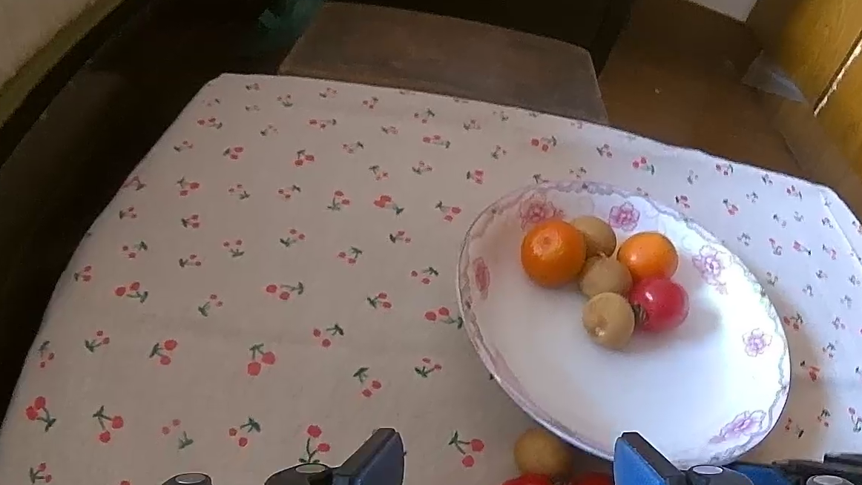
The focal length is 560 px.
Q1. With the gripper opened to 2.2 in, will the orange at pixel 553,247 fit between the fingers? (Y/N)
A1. Y

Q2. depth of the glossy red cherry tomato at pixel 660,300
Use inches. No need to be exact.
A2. Approximately 11 in

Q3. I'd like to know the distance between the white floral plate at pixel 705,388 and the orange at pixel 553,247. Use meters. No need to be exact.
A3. Approximately 0.11 m

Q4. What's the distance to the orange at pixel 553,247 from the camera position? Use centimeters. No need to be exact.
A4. Approximately 28 cm

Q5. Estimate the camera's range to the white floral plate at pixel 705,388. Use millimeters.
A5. Approximately 285 mm

